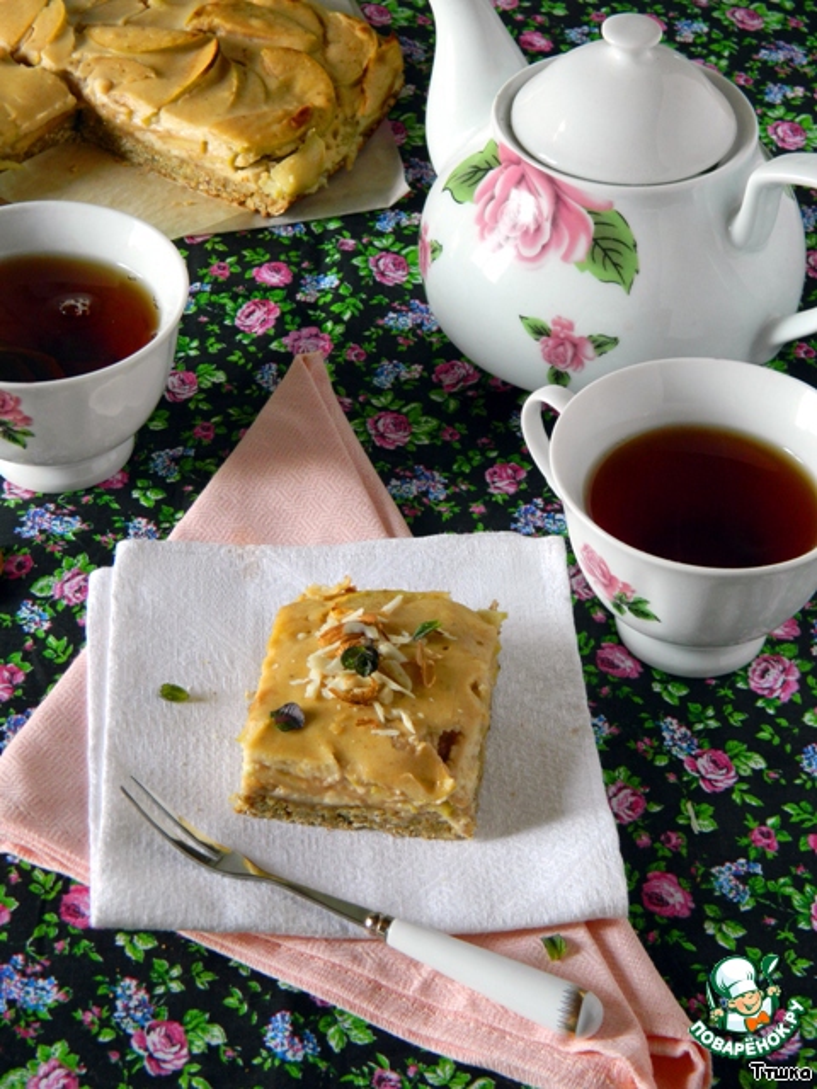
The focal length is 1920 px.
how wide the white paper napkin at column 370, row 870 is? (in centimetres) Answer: 16.8 centimetres.
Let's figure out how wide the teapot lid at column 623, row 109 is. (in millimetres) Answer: 79 millimetres.
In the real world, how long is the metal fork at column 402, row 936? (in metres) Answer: 0.158 metres.
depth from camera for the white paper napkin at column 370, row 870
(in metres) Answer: 0.601 metres.
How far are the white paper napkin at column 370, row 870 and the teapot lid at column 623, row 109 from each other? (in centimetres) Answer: 27.7 centimetres.
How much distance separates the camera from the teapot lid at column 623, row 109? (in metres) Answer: 0.670 metres.
